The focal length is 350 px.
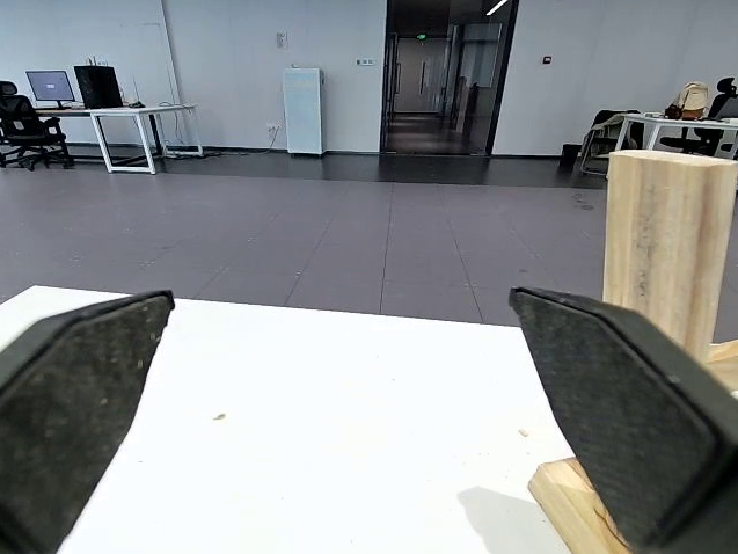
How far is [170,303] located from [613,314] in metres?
0.107

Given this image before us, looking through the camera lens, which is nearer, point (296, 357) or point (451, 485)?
point (451, 485)

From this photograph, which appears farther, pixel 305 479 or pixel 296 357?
pixel 296 357

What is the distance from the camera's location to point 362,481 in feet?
0.836

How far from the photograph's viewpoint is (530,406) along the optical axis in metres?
0.324

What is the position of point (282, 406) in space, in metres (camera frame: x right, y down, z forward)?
(-0.080, 0.119, 0.317)

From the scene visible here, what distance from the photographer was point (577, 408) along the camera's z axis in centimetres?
7.3

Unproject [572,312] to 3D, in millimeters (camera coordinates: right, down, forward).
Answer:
(42, 7, 73)

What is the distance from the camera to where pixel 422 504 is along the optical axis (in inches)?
9.46

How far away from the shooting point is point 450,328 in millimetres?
428

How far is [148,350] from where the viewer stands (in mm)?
87

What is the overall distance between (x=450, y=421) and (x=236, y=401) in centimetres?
19.6

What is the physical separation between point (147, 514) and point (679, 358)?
303 millimetres

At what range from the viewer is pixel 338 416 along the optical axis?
308mm

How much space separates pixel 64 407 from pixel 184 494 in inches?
9.36

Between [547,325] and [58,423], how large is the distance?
0.326 ft

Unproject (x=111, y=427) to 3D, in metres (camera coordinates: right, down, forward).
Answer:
(-0.055, 0.032, 0.074)

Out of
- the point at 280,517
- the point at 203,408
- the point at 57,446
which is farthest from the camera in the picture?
the point at 203,408

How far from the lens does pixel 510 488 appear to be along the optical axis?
252mm

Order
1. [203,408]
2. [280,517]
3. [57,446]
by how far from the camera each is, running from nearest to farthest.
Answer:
[57,446] → [280,517] → [203,408]

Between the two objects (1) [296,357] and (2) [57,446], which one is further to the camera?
(1) [296,357]

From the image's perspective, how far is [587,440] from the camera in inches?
2.75

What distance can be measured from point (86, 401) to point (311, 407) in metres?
0.267
